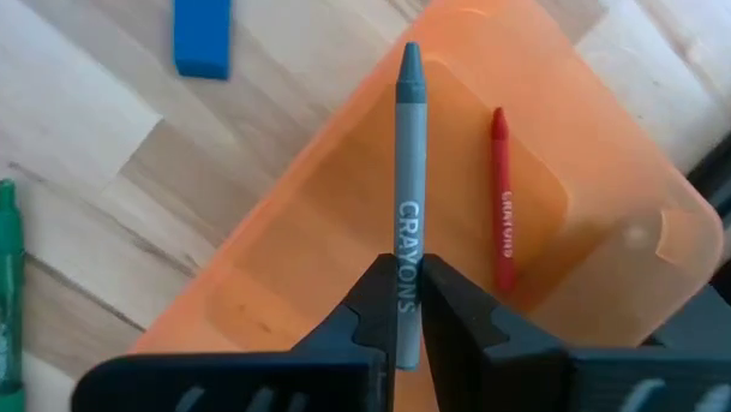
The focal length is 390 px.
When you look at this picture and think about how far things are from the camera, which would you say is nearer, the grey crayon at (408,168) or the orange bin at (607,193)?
the grey crayon
